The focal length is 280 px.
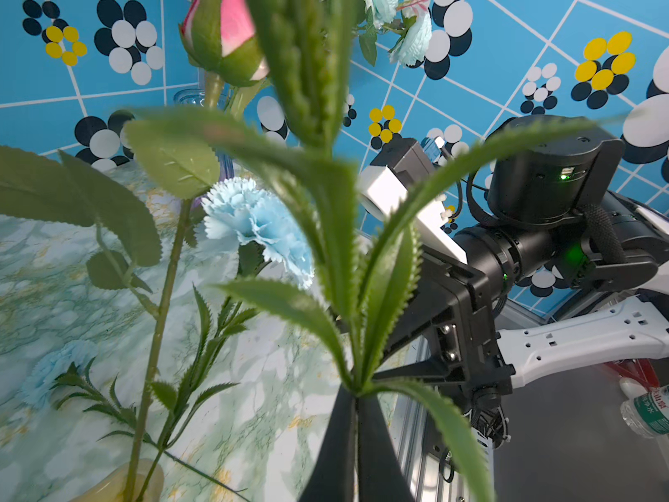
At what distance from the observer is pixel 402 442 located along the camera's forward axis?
434mm

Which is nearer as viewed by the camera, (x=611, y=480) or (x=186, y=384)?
(x=186, y=384)

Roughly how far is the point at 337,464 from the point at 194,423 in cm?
39.8

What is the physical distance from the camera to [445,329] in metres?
0.173

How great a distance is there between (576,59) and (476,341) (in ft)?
1.650

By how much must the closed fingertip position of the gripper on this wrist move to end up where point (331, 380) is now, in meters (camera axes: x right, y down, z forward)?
(-0.008, 0.147, 0.365)

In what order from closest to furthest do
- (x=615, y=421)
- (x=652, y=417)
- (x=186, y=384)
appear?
(x=186, y=384)
(x=652, y=417)
(x=615, y=421)

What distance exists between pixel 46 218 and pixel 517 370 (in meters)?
0.474

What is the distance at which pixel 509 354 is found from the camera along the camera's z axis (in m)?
0.383

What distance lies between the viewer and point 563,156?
6.24 inches

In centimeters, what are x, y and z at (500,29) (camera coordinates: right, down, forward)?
(27.4, -34.3, 42.9)

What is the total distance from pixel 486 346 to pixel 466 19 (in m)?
0.507

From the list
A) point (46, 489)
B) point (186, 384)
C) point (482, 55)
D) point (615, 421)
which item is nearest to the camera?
point (186, 384)

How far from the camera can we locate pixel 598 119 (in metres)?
0.437

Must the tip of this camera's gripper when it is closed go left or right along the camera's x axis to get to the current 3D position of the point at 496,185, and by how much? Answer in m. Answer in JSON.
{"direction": "right", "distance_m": 0.116}

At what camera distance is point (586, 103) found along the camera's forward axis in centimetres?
43.2

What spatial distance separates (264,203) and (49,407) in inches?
16.43

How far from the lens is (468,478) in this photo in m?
0.076

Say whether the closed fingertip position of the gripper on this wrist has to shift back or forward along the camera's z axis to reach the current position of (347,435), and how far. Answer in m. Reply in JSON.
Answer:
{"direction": "back", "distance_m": 0.026}

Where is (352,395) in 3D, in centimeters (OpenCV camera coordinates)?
(0.6, 4.0, 8.5)

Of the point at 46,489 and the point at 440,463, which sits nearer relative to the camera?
the point at 46,489

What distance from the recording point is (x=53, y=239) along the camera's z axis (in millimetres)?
483

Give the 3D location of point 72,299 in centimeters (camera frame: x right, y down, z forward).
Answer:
(-37.8, 6.5, 43.4)

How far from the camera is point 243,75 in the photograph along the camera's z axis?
0.131 m

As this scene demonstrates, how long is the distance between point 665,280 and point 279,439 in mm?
442

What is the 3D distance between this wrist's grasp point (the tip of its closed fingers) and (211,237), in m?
0.082

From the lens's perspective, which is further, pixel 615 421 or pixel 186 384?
pixel 615 421
